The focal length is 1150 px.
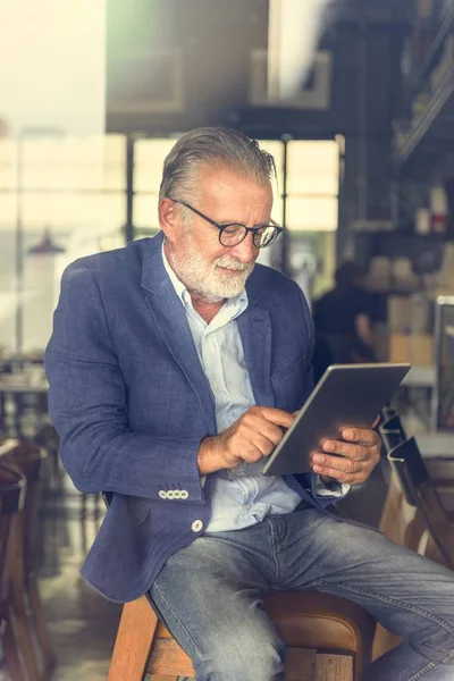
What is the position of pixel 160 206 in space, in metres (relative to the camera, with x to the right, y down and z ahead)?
(-0.14, -0.29, 2.47)

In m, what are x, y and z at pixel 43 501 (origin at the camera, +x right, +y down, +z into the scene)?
(-0.91, 0.79, 5.70)

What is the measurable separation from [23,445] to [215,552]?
1.82 meters

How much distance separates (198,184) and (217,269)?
182mm

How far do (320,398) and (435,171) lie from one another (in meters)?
4.23

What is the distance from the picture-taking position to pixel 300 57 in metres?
4.86

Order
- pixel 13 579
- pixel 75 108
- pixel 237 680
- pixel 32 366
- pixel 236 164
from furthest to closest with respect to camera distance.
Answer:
pixel 32 366 > pixel 75 108 > pixel 13 579 > pixel 236 164 > pixel 237 680

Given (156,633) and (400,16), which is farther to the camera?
(400,16)

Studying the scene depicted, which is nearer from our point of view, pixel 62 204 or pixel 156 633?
pixel 156 633

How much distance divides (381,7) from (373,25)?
0.27ft

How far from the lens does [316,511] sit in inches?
97.0

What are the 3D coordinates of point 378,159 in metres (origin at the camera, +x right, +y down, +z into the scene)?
(0.74, -0.89, 5.63)

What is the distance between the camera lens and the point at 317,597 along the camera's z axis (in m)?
2.32

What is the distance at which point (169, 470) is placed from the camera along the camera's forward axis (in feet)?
7.25

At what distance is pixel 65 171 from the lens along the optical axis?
16.1 feet

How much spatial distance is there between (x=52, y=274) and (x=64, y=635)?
1.71m

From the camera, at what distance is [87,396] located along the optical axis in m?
2.26

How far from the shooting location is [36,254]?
16.5 ft

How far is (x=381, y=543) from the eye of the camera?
2408 millimetres

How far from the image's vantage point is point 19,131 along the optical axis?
4.59 m

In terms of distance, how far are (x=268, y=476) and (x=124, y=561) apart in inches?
13.9

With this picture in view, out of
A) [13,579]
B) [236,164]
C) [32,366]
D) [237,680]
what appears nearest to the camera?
[237,680]

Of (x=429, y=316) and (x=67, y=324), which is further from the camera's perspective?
(x=429, y=316)
